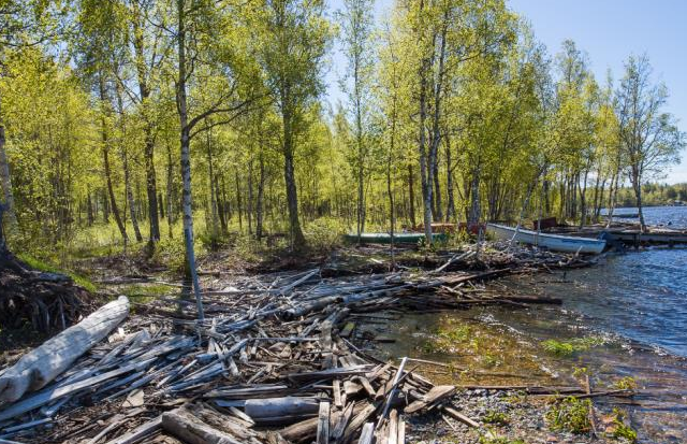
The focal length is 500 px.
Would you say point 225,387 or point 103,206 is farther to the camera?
point 103,206

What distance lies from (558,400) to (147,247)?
21287 mm

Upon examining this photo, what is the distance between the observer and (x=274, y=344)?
39.4 ft

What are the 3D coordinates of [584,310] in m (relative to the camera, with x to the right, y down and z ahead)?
(8.97, 3.29, 18.12)

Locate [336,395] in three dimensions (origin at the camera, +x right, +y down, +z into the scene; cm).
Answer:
(-12, 317, 892)

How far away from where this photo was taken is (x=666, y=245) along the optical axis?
46.5m

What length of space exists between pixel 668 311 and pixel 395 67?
17.6 m

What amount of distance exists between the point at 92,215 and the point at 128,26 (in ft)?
154

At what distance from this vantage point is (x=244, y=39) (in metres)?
24.6

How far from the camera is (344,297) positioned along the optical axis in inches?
673

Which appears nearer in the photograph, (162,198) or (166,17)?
(166,17)

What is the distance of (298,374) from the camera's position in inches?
376

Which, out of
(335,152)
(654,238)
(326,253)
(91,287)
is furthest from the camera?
(335,152)

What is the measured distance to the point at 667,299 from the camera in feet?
68.9

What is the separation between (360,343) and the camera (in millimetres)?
13278

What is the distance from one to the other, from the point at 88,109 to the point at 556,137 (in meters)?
26.1

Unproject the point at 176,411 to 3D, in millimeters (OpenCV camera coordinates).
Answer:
(-2633, 3001, 7795)

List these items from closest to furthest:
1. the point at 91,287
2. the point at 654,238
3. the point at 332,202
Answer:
1. the point at 91,287
2. the point at 654,238
3. the point at 332,202

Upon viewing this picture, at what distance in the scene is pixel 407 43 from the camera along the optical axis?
27581 mm

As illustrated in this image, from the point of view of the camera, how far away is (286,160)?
31.6 meters

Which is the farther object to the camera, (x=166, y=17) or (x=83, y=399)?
(x=166, y=17)

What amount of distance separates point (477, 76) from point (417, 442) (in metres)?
24.8

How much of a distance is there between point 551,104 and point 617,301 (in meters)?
23.9
